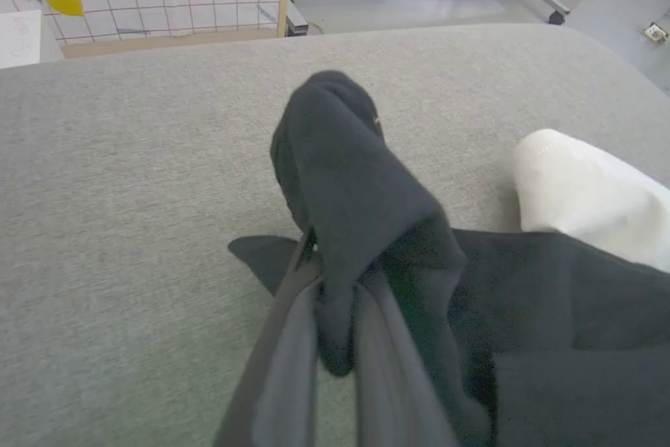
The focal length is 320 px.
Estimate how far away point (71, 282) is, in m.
0.13
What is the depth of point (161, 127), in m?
0.18
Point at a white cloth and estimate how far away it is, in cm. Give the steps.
Location: (589, 198)
Endpoints: (619, 256), (649, 178)
Size in pixels = √((649 - 619)² + (256 - 178)²) = 84 px
True size ≈ 4.5 cm
Distance from the camera = focal length · true size / size in pixels = 320 · 4.5 / 84 = 17.1 cm
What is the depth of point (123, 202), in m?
0.15
